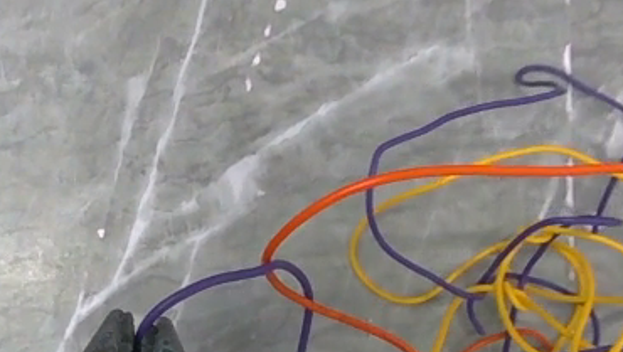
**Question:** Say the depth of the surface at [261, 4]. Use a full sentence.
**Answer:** From where the picture was taken, the surface at [261, 4] is about 0.245 m away.

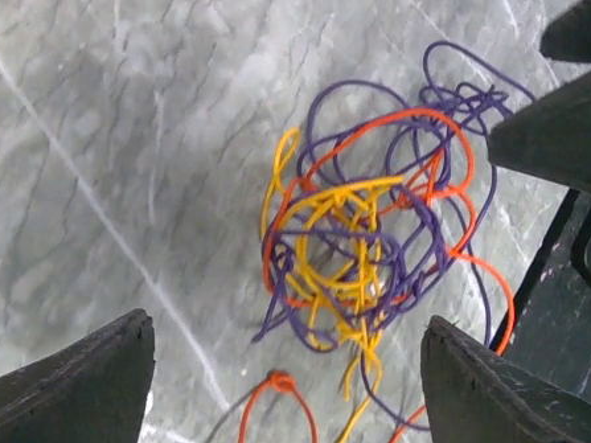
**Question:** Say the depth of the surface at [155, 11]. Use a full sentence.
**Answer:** From where the picture was taken, the surface at [155, 11] is about 0.204 m away.

